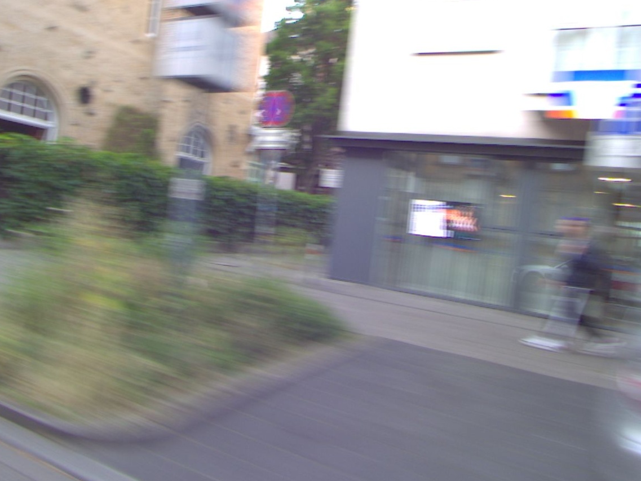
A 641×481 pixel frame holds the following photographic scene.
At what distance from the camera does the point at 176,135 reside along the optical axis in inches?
691

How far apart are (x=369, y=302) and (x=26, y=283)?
596 centimetres

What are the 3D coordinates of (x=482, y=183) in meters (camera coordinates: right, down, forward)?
(3.21, -1.09, 11.06)

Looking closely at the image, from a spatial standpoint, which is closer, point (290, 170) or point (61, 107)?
point (61, 107)

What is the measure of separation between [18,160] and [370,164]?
22.6 ft

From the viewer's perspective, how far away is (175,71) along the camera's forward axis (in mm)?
5652

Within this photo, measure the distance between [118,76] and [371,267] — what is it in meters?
9.53

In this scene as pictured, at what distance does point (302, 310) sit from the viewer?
6.51 m

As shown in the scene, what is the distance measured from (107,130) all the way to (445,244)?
1023 centimetres

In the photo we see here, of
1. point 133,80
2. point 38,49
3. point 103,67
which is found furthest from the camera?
point 133,80

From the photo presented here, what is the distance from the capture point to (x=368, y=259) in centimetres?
1181

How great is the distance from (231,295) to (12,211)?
6400mm

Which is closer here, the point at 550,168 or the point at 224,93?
the point at 224,93

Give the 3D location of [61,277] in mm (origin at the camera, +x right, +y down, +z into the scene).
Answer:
(-2644, 360, 5651)

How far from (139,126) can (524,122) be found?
36.7ft

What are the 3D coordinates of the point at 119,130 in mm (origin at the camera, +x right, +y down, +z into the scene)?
(-5864, -3084, 16062)

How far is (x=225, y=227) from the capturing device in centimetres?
1591

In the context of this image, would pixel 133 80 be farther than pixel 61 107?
Yes

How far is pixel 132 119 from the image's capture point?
16389 mm

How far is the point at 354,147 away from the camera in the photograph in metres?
12.0

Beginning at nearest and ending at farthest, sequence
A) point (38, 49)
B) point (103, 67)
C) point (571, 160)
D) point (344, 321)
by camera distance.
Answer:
point (344, 321) → point (571, 160) → point (38, 49) → point (103, 67)

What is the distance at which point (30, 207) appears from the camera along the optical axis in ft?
34.6

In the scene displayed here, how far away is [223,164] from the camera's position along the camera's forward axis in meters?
19.8
